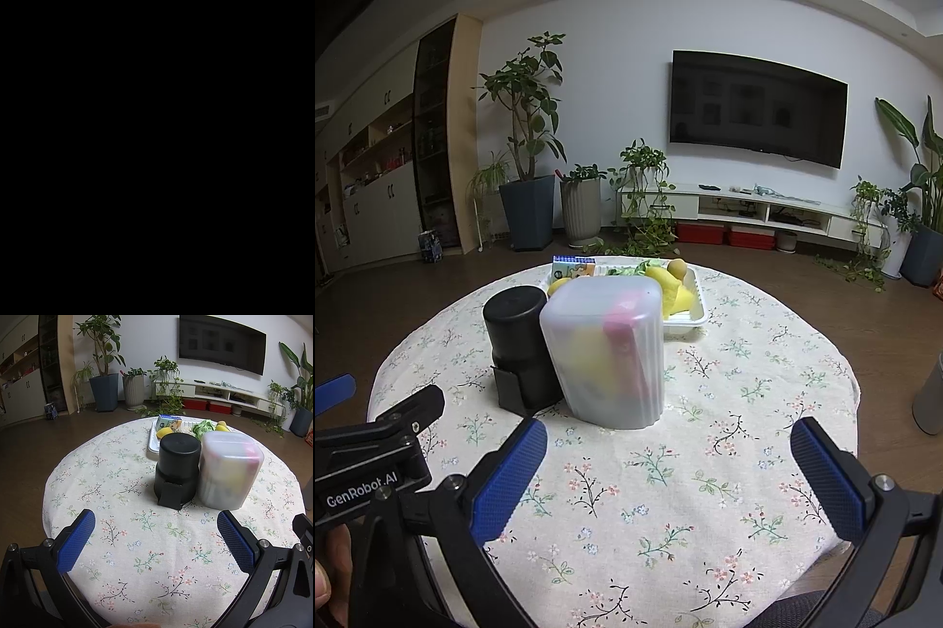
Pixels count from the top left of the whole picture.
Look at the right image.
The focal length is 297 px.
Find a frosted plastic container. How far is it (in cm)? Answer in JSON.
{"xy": [609, 353], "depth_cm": 23.6}
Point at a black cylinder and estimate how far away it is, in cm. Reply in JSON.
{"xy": [520, 343], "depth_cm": 25.5}
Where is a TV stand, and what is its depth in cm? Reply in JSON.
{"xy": [764, 213], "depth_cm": 187.6}
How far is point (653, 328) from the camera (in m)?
0.239
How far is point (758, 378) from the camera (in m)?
0.349
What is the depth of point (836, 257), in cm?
207.8
